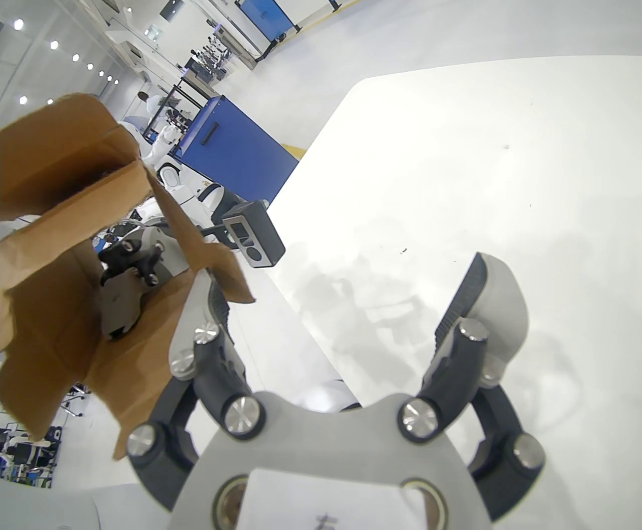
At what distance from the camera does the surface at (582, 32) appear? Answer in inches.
40.3 inches or so.

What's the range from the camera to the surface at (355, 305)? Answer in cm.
The surface at (355, 305) sits about 39.0 centimeters away.

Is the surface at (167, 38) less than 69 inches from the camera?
no

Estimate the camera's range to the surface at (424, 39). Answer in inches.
The camera is 69.5 inches from the surface at (424, 39).

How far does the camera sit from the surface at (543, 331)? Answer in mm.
The depth is 241 millimeters.

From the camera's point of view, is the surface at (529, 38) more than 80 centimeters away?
yes

